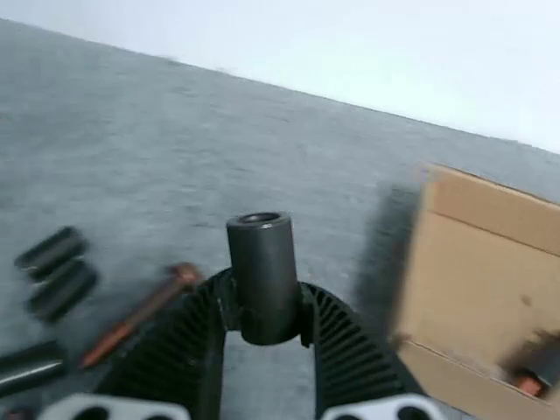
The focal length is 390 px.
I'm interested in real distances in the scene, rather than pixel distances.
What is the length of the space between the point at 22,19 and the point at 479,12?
50.8 cm

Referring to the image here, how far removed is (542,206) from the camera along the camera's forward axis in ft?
0.912

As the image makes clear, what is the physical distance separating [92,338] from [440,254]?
0.740 feet

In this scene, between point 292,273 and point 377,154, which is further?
point 377,154

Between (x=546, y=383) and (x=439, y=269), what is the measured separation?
9.0 cm

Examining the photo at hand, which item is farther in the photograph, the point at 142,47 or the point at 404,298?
the point at 142,47

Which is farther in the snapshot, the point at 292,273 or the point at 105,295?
the point at 105,295

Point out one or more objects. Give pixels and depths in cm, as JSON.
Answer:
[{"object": "dark sleeve", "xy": [261, 254], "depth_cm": 10.5}]

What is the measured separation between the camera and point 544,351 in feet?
0.716

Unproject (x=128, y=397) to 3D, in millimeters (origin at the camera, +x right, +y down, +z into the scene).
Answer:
(-30, 35, 73)

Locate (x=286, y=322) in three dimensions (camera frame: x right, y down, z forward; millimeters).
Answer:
(-1, 32, 111)

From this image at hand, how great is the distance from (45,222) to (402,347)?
0.749ft

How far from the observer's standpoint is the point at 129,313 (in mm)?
216

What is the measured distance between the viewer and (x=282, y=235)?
107mm

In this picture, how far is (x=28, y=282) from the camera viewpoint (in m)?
0.222

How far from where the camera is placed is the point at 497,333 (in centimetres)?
23.8

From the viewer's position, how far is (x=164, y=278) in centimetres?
23.6

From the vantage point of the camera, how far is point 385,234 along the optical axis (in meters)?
0.291
